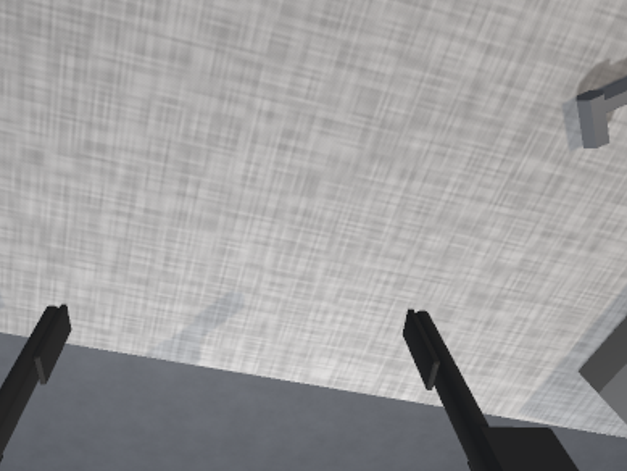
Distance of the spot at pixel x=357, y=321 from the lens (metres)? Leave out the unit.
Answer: 0.243
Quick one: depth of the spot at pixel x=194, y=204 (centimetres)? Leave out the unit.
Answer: 20.3
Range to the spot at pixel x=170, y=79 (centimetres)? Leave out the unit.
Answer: 18.1
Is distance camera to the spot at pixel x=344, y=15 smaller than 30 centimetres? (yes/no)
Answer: yes
